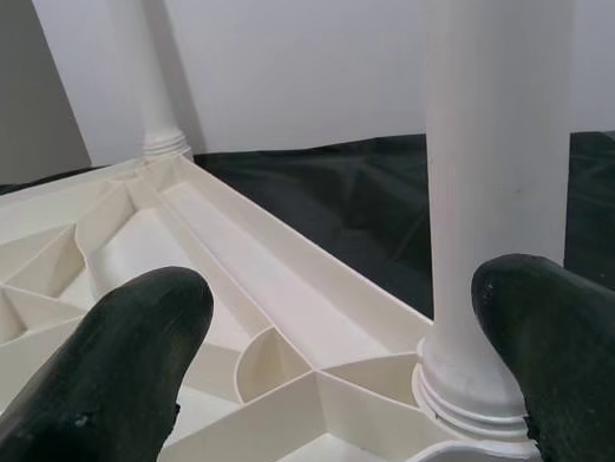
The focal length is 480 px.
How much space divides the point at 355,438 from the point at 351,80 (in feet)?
1.43

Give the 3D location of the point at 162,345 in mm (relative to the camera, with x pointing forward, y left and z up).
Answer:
(75, 23, -18)

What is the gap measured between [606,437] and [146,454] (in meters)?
0.06

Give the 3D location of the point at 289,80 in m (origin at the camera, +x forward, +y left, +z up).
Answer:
(0.560, 0.021, 0.176)

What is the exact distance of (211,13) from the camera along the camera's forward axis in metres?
0.56

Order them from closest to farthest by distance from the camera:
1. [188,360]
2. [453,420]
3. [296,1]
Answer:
[188,360] < [453,420] < [296,1]

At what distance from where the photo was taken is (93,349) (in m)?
0.06

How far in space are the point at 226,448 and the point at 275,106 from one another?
0.46 m

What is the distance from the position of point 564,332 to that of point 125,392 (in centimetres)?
6.5

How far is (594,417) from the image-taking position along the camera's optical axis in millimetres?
66

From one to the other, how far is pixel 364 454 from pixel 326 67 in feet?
1.48

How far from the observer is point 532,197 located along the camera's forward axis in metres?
0.12

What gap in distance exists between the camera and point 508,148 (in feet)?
0.37

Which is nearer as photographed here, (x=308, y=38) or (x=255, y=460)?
(x=255, y=460)

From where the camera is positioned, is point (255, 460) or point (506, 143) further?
point (255, 460)

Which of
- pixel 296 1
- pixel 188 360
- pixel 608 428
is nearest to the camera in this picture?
pixel 608 428

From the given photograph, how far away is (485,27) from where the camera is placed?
0.348 feet

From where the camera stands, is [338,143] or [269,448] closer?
[269,448]

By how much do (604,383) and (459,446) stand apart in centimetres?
8.0

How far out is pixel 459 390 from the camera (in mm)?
139

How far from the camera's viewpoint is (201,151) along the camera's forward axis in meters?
0.62

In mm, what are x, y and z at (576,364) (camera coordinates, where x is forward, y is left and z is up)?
(70, -39, -19)

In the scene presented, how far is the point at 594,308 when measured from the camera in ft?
0.23
